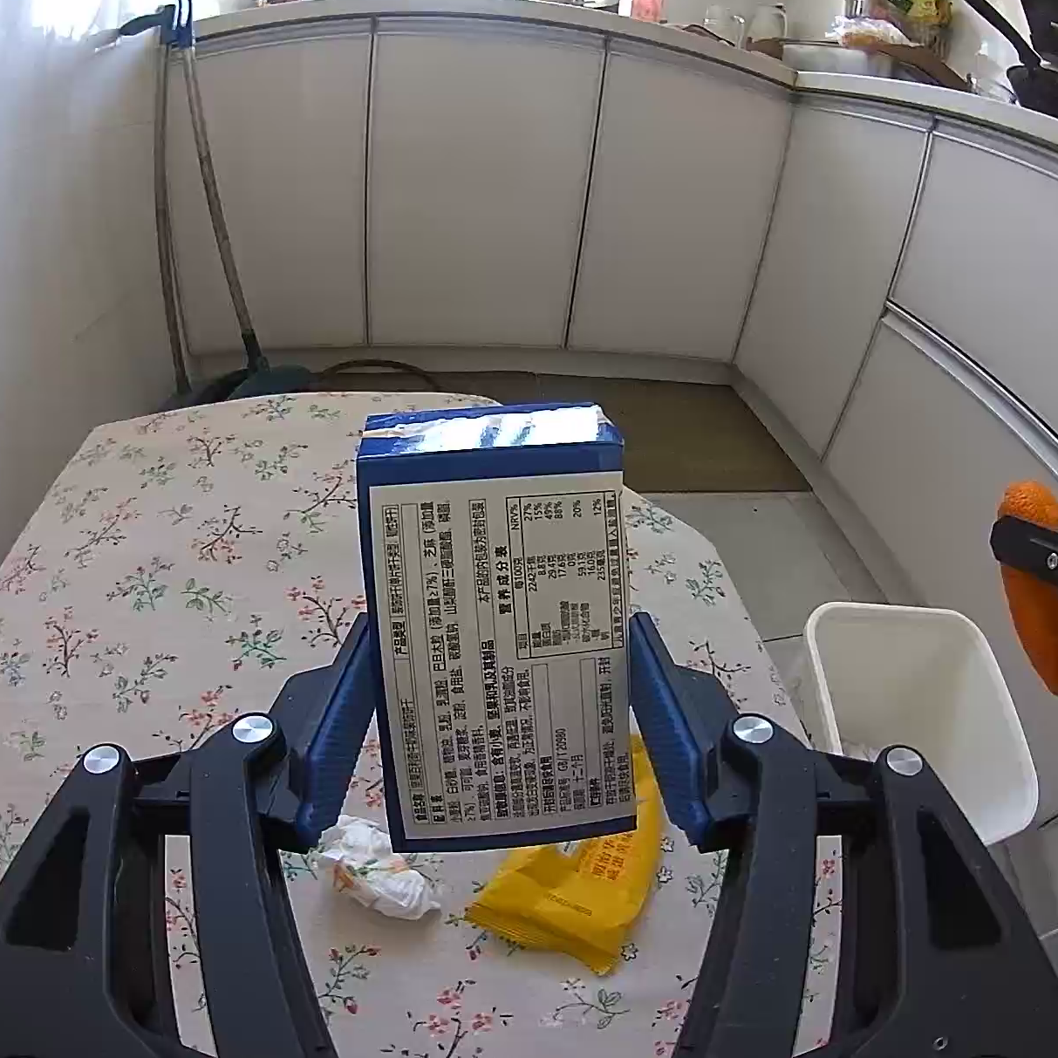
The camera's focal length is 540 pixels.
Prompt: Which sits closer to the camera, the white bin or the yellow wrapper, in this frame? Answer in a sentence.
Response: Comparing the white bin and the yellow wrapper, the smaller distance from the camera belongs to the yellow wrapper.

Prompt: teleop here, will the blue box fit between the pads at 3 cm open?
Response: No.

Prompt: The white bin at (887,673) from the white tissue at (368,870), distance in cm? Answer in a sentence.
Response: distance from the white bin at (887,673) to the white tissue at (368,870) is roughly 46.2 cm

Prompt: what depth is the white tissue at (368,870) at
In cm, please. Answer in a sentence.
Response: The camera is separated from the white tissue at (368,870) by 19.2 cm.

